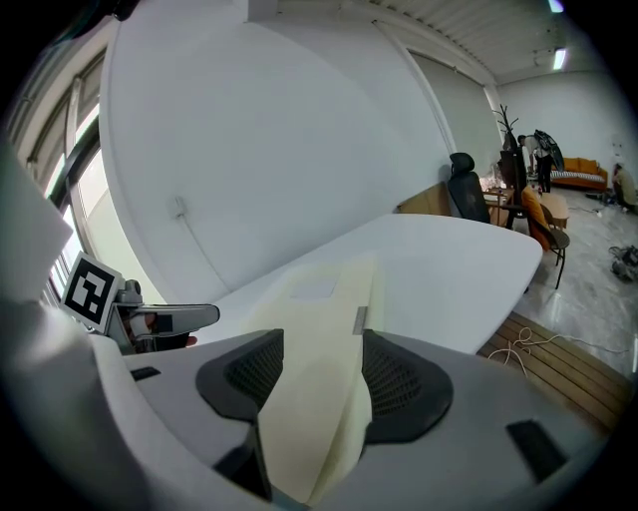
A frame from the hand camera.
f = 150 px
How distant is the surface at (238, 270) from the surface at (204, 216)?
30.7 cm

How distant is the surface at (338, 230) from the surface at (270, 283)?
44.0 cm

How distant is the surface at (182, 213) from the surface at (308, 117)?
76.5 cm

